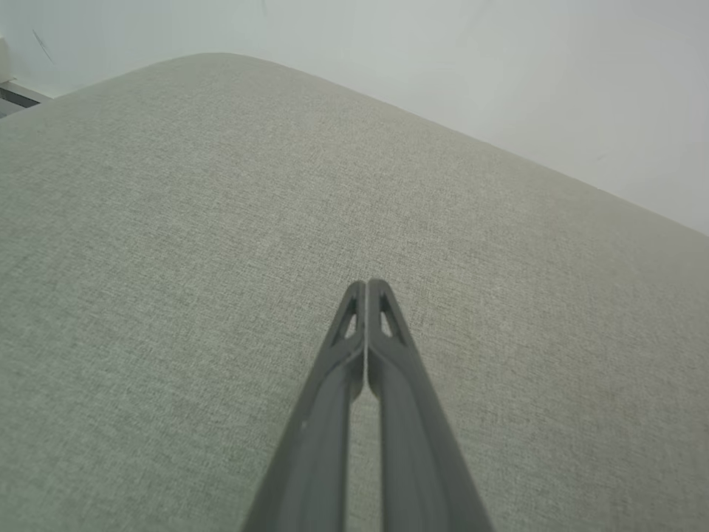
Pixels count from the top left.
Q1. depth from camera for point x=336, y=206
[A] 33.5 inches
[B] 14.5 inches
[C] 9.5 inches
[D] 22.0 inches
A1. [C] 9.5 inches

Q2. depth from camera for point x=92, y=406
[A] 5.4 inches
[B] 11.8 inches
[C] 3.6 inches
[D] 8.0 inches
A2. [A] 5.4 inches

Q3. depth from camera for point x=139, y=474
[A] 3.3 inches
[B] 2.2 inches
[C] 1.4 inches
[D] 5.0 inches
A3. [D] 5.0 inches

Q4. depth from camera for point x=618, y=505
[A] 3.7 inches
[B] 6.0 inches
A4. [B] 6.0 inches

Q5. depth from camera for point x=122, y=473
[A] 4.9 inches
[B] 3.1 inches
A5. [A] 4.9 inches

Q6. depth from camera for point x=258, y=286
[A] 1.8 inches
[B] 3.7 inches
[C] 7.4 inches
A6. [C] 7.4 inches

